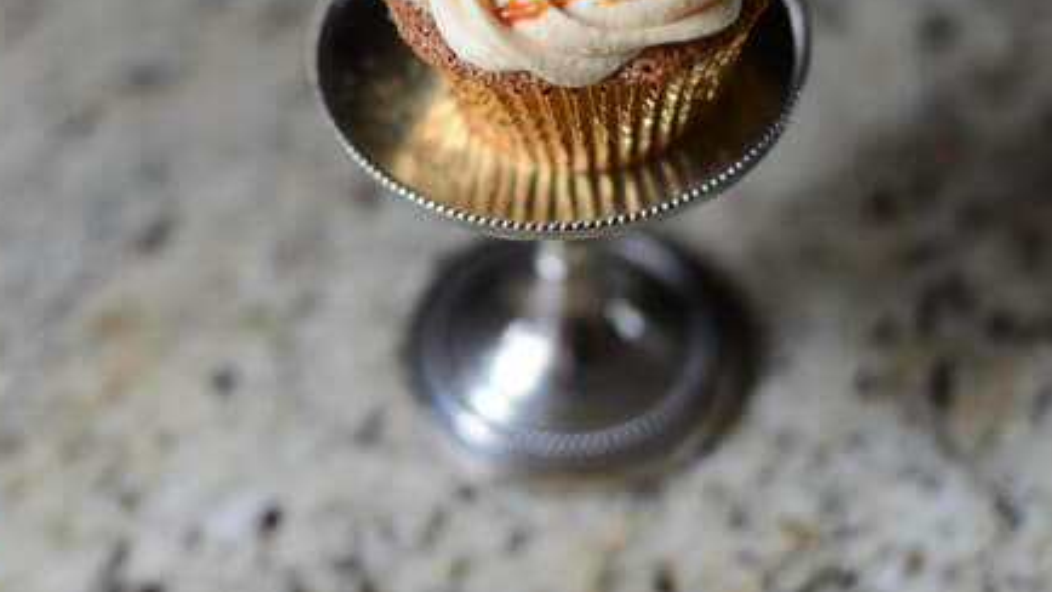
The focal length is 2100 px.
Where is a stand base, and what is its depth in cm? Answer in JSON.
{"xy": [580, 355], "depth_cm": 44.9}
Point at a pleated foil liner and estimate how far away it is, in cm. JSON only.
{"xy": [592, 115], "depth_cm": 38.3}
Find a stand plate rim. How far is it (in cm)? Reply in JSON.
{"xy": [575, 224], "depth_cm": 38.2}
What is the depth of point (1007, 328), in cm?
45.2
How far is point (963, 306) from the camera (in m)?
0.457
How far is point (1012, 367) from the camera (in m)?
0.446
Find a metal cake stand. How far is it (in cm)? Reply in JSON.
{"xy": [563, 255], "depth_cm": 44.2}
